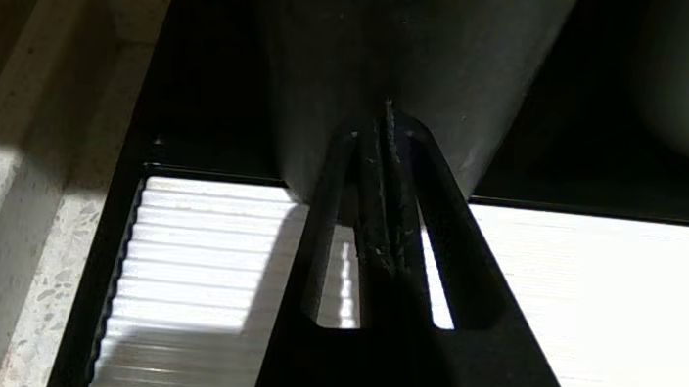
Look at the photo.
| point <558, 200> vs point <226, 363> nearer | point <226, 363> |
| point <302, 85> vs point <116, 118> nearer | point <302, 85> |
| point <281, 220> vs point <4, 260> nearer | point <281, 220> |
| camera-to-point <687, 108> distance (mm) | 178 |
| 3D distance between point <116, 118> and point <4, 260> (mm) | 81 |
